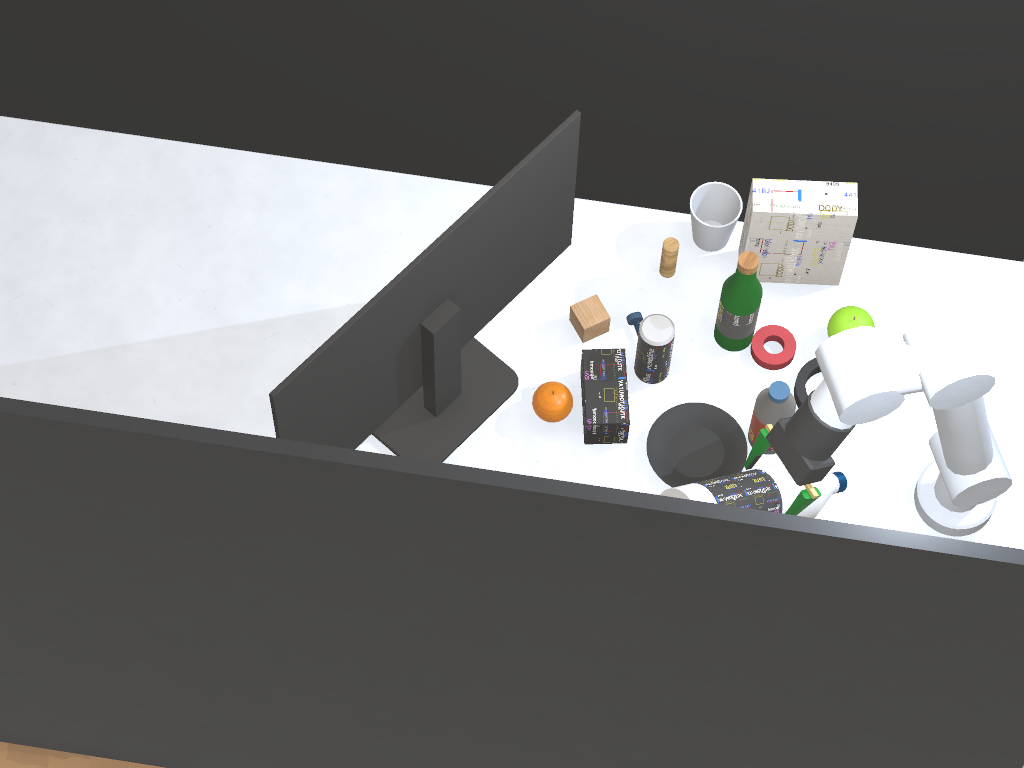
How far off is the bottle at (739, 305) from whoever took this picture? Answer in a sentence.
Relative to the camera, the bottle at (739, 305) sits at a depth of 3.62m.

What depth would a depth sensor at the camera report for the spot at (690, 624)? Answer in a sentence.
The distance between the lens and the spot at (690, 624) is 3.31m.

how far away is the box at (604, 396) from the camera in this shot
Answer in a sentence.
The distance between the lens and the box at (604, 396) is 3.63m.

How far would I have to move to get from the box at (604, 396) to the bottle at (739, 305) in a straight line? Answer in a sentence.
The box at (604, 396) and the bottle at (739, 305) are 0.24m apart.

